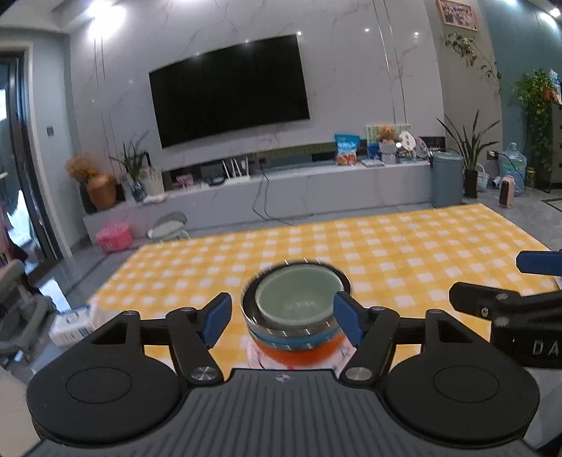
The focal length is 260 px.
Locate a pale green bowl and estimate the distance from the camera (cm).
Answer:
(293, 298), 28.7 cm

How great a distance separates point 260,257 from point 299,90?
1486 mm

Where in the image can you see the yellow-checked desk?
(404, 253)

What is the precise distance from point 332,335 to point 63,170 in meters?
2.756

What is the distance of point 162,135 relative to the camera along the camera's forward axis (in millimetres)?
1788

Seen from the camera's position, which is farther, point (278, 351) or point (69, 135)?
point (69, 135)

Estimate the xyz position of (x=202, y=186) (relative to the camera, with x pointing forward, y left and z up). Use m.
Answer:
(1.927, 0.608, 0.353)

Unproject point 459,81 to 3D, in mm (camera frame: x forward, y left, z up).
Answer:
(1549, -1493, 1277)

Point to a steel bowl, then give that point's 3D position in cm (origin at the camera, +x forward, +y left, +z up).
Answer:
(253, 309), at (26.3, 2.9, -7.8)

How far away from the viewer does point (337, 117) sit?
1791mm

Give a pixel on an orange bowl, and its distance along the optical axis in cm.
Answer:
(299, 355), 24.0 cm

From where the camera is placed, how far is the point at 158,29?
146.0 cm

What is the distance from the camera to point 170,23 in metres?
1.444

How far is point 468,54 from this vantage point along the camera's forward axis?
142.1 centimetres

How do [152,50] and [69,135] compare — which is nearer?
[152,50]

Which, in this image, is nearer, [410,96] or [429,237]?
[429,237]

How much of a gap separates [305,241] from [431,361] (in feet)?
1.887

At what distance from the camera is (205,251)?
0.665 m

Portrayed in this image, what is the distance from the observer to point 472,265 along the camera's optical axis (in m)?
0.419

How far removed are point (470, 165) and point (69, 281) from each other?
3265mm

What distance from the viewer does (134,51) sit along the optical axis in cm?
153.3
